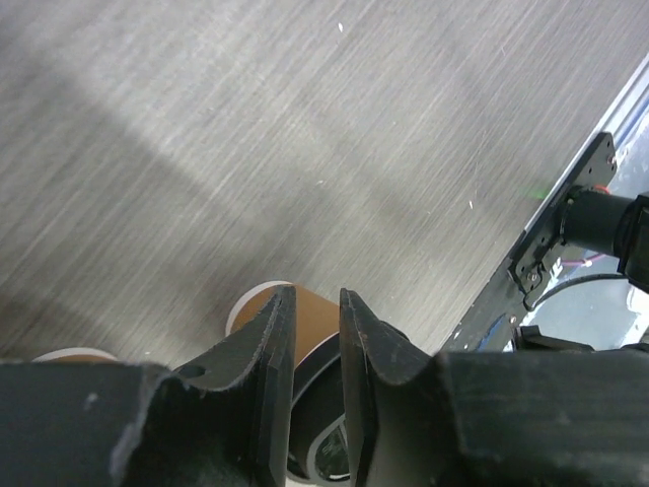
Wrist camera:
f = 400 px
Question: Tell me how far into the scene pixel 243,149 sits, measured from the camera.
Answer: 224 mm

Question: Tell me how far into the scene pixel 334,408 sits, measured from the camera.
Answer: 171 mm

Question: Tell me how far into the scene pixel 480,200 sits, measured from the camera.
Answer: 361 mm

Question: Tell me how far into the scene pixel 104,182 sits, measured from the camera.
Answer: 190 mm

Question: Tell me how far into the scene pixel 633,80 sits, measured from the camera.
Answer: 453 mm

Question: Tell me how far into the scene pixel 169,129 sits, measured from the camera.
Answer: 199 mm

